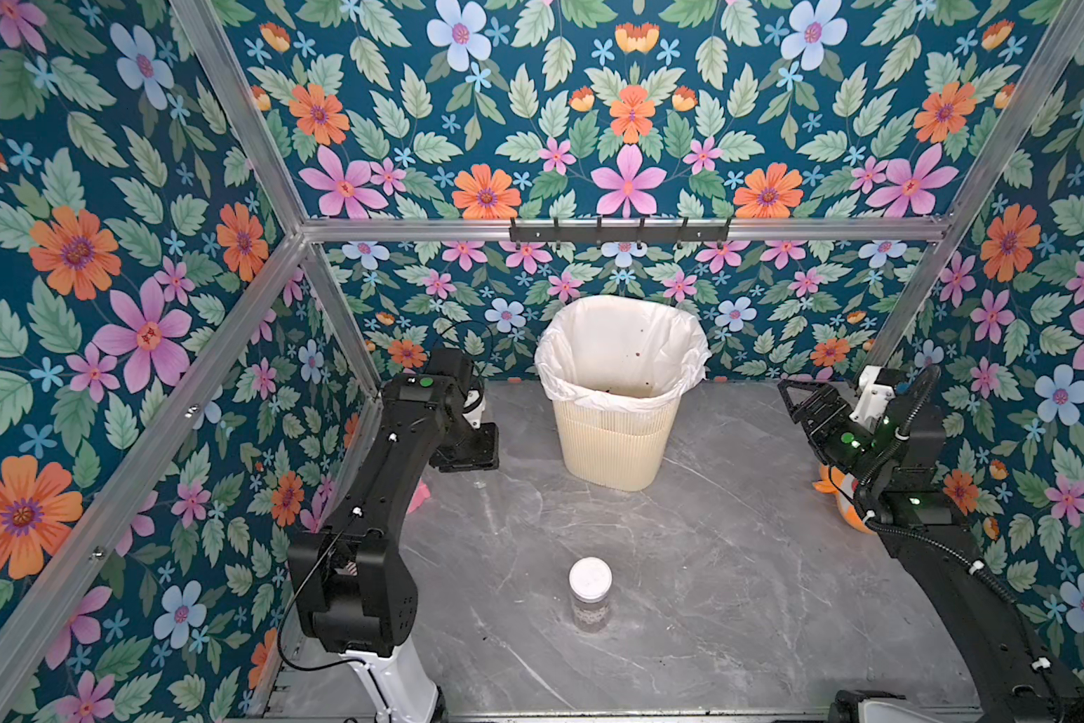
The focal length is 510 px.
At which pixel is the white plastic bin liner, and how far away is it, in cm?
(610, 352), 98.7 cm
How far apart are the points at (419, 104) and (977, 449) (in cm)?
110.4
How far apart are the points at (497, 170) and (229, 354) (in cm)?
51.2
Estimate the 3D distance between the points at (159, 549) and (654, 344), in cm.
81.5
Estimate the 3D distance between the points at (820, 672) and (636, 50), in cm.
98.6
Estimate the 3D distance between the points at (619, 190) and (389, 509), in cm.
68.9
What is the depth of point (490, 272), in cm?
103.4
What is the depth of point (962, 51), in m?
0.751
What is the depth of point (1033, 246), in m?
0.792
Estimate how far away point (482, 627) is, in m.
0.872
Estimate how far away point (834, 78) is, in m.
0.774
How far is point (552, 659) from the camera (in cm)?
84.1
